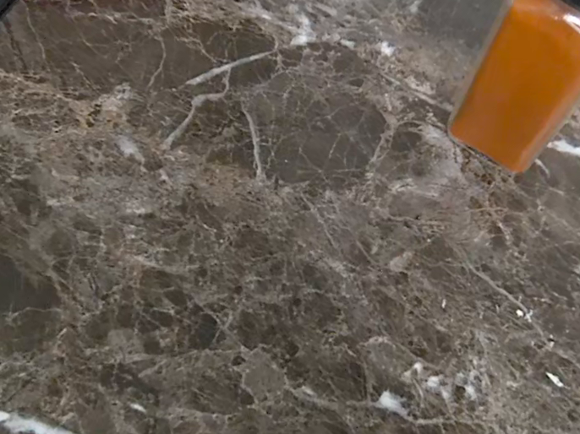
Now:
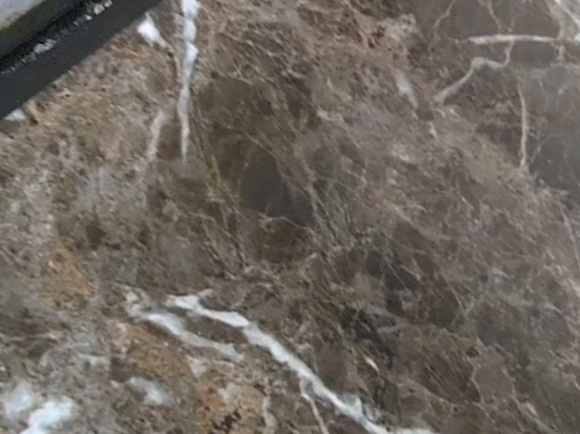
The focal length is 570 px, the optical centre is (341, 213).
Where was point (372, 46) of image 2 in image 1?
[91, 124]
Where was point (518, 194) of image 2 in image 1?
[259, 201]
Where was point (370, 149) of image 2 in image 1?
[105, 216]
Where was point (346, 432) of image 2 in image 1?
out of view
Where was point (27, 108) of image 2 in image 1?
out of view
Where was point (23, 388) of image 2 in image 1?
out of view
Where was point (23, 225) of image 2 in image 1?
out of view
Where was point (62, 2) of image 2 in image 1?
out of view
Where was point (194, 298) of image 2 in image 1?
out of view
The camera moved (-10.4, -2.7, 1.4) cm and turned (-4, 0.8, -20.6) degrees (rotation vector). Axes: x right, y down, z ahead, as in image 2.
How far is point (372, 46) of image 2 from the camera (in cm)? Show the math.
Same point in image 1: (91, 124)
Lens distortion: small, but non-square pixels can throw off triangulation
Depth by eye ~ 23.3 cm
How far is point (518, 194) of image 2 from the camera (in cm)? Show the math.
Same point in image 1: (259, 201)
Lens distortion: small
With the camera's turn undone = (259, 201) rotated by (4, -0.8, 20.6) degrees = (267, 132)
Shift in x = 267 - 518 = -251 px
Pixels from centre = 267 - 341 = -74 px
Depth = (focal length * move right - pixels from centre * move ahead) / shift = (570 * (-10.4) - (-74) * 1.4) / (-251) = (-5928 - (-103.6)) / (-251) = -5824.4 / (-251) = 23.2 cm
